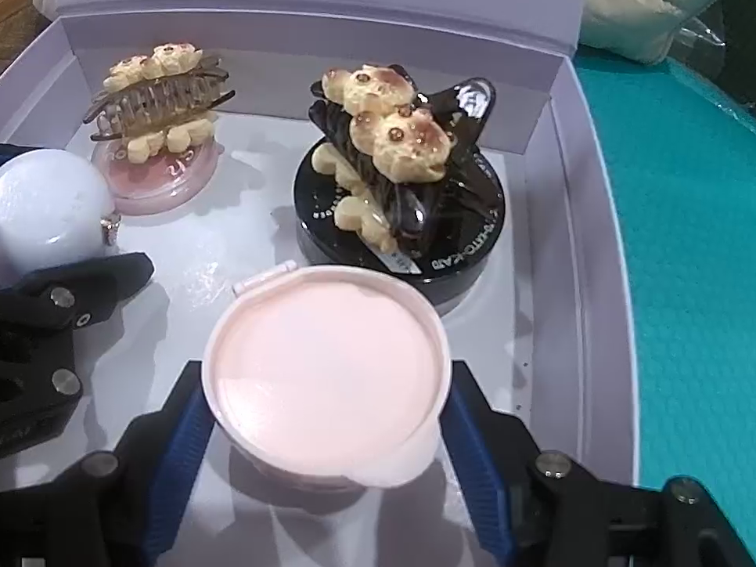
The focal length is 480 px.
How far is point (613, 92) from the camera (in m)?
0.23
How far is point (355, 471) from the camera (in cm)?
9.1
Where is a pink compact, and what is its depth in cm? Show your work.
Location: (326, 368)
Edges: (204, 366), (448, 387)
Size in the image = √((448 - 204)² + (387 - 366)²) = 245 px
Actual size ≈ 5.6 cm
Depth = focal length · actual size / size in the image = 480 · 5.6 / 245 = 11.0 cm
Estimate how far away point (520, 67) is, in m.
0.16
